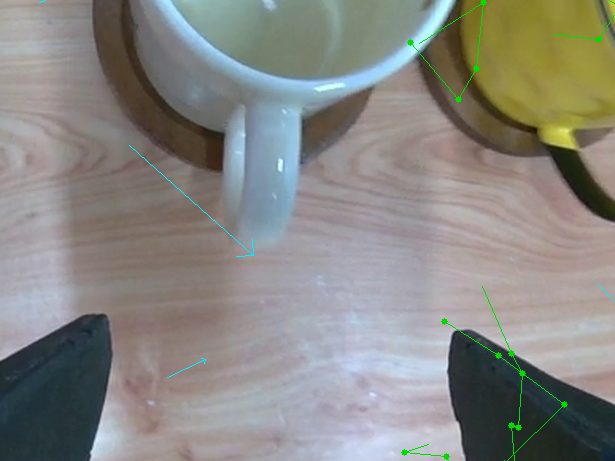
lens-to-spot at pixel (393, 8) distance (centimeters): 18
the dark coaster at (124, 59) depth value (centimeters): 22
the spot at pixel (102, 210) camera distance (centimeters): 23
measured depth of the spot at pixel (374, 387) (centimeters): 26
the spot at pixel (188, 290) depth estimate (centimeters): 24
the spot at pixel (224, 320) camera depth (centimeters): 25
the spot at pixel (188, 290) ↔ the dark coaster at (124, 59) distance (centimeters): 9
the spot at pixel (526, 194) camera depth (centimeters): 28
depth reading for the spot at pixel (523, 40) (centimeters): 21
